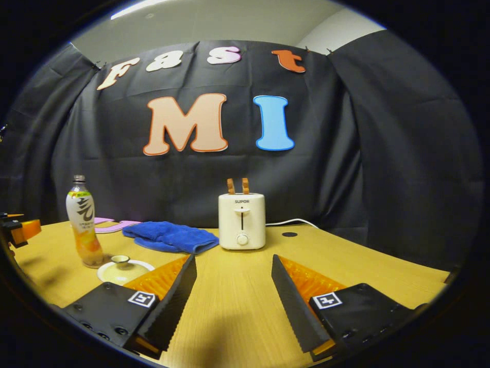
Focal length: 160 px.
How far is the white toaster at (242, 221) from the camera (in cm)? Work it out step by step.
Physical size ≈ 12.4 cm
Opposite edges: (218, 221), (265, 221)
Apparent size = 265 - 218 = 47 px
Depth = focal length · physical size / apparent size = 160 · 12.4 / 47 = 42.2 cm
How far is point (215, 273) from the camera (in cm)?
29.2
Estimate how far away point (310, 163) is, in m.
0.636
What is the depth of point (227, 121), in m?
0.662
